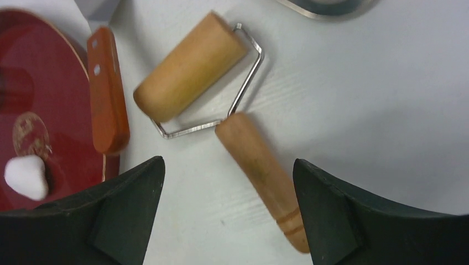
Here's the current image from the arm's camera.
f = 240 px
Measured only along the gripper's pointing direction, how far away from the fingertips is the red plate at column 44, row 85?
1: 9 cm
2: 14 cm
2
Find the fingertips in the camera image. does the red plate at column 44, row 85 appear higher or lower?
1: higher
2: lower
1
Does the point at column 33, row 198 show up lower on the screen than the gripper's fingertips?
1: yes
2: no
1
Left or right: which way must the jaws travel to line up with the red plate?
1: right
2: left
2
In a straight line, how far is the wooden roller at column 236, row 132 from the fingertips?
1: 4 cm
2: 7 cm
1
